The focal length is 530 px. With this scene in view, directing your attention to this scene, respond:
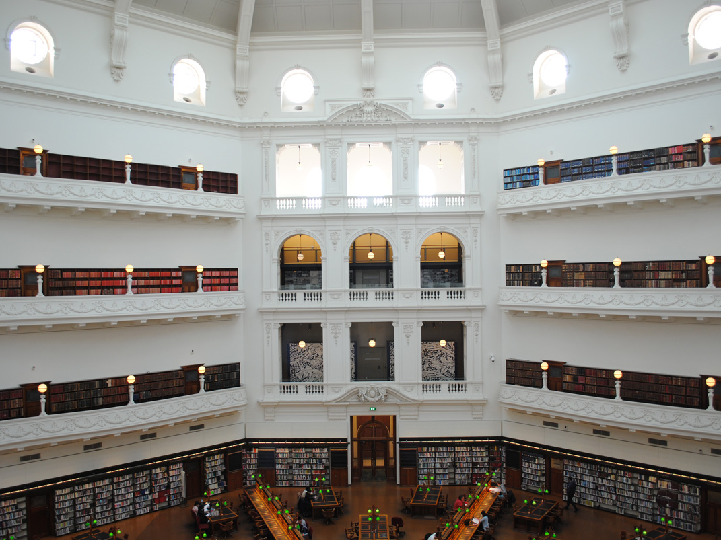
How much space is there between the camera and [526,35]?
703 inches

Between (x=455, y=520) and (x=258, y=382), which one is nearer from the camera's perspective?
(x=455, y=520)

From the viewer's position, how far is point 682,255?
49.1 ft

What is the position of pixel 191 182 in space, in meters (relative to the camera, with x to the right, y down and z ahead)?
(-5.54, -2.87, 17.56)

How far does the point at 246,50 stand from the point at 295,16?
2019 millimetres

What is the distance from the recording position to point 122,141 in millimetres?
16514

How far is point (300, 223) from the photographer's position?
728 inches

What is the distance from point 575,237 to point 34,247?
16.0 meters

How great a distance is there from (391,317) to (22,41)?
13798 mm

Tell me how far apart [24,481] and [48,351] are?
138 inches

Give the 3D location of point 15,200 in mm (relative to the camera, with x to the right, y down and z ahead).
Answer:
(-9039, -1832, 14018)

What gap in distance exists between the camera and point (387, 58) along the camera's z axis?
18467 mm

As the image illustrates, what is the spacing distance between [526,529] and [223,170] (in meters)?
14.6

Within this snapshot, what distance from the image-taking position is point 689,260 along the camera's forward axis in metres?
14.7

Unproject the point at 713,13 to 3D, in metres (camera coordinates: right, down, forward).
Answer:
(9.87, -7.16, 14.92)

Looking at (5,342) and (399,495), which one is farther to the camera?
(399,495)

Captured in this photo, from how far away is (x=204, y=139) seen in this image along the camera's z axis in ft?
58.9

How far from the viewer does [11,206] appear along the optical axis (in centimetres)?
1424

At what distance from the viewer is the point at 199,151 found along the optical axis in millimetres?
17870

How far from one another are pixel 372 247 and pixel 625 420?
10666 millimetres
